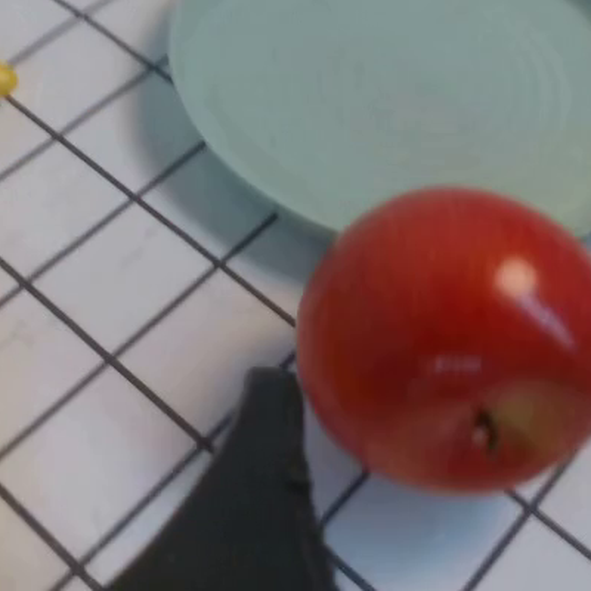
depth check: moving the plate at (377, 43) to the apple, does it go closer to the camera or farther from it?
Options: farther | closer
closer
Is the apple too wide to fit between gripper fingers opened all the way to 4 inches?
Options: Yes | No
No
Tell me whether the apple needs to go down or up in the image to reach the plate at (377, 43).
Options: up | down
up
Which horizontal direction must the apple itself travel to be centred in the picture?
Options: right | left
left
